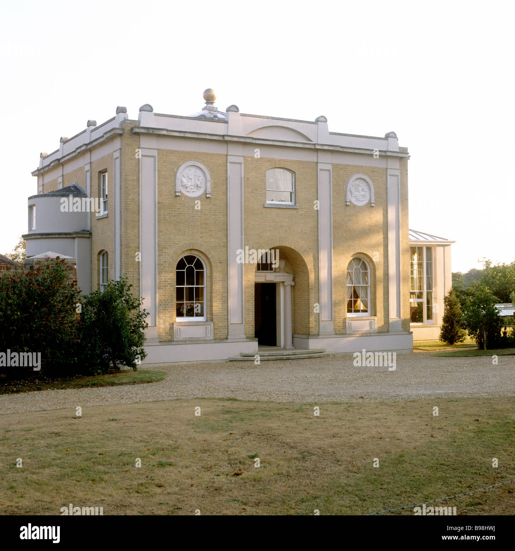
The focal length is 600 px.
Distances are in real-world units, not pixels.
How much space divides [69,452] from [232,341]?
44.2 feet

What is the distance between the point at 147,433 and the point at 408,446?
154 inches

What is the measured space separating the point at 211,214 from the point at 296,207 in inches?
136

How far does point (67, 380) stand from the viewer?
16.1 meters

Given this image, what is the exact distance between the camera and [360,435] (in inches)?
356

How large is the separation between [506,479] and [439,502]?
4.24 ft

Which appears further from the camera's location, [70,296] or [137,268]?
[137,268]

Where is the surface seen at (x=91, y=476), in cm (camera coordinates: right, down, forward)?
(-198, 240, 723)

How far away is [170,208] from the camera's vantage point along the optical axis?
20750 millimetres

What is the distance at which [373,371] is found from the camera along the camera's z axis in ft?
61.2

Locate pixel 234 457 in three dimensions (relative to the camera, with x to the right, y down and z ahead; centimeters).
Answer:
(-31, 242, 802)

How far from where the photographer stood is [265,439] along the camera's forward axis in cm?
893

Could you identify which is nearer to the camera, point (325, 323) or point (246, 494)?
point (246, 494)

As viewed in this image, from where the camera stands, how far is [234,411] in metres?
11.3

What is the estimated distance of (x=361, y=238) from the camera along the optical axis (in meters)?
24.2

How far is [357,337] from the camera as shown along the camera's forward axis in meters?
23.8

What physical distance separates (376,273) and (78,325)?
12.6 meters

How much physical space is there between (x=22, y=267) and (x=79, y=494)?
35.5 feet

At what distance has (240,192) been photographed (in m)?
21.9

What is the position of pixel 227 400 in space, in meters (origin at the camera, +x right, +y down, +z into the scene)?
(-0.63, 2.67, 12.84)
